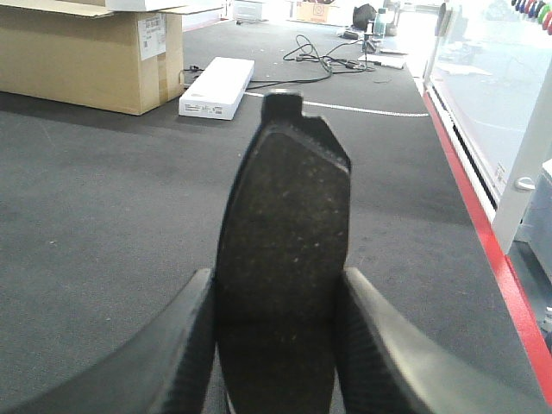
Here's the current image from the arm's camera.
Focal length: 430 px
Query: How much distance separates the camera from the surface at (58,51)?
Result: 105.1 cm
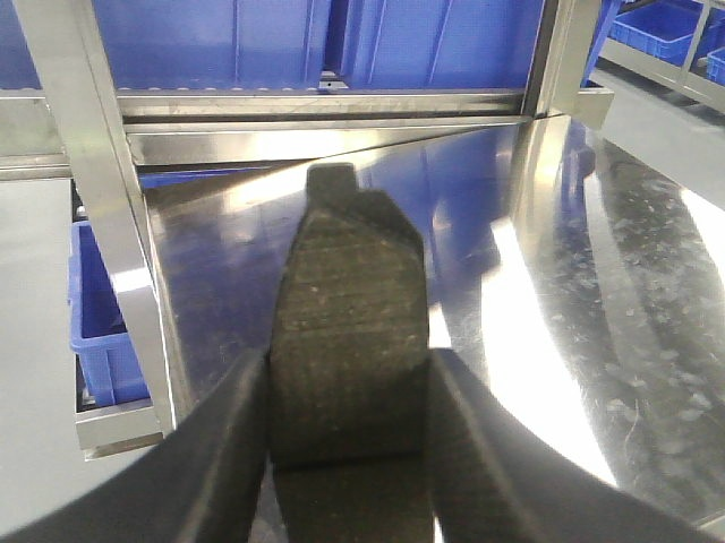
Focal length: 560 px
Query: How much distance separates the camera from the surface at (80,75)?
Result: 54.5 cm
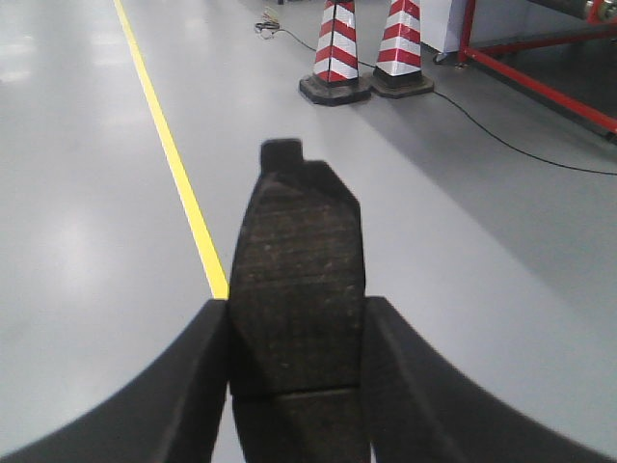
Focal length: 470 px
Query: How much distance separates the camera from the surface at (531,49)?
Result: 318.7 cm
